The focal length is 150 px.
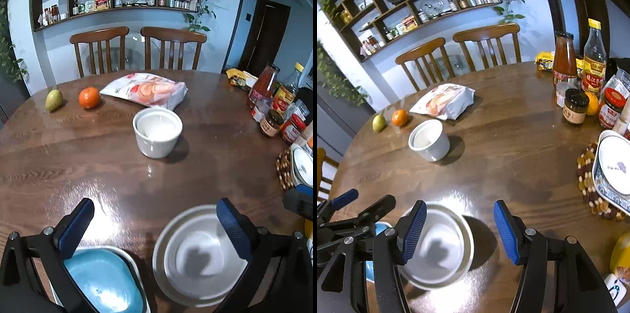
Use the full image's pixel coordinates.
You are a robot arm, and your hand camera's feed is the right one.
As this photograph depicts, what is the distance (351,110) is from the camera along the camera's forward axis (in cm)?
102.4

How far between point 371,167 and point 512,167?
1.431 feet

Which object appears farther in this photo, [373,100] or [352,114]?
[373,100]

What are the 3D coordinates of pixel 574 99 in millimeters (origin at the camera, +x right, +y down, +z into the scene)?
(212, -119, 240)

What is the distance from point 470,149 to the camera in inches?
13.07

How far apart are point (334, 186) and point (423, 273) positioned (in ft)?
2.013

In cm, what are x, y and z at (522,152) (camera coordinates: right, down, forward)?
(10.1, -0.8, 29.2)

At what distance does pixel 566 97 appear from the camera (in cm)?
25.8

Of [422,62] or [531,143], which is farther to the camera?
[422,62]

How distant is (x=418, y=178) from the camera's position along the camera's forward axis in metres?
0.327

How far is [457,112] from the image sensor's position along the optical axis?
0.382 m

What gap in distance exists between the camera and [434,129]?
33.2 centimetres

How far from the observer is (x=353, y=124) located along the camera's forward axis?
1061 millimetres

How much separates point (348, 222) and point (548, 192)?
289mm

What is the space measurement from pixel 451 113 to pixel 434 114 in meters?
0.060

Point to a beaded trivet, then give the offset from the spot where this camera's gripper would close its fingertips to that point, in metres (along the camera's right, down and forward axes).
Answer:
(587, 190), offset (0.213, 0.012, 0.073)

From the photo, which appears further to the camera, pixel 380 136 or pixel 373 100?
pixel 373 100

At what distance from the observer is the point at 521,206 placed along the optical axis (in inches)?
9.30

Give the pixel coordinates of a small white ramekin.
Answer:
(429, 141)

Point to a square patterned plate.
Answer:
(618, 171)
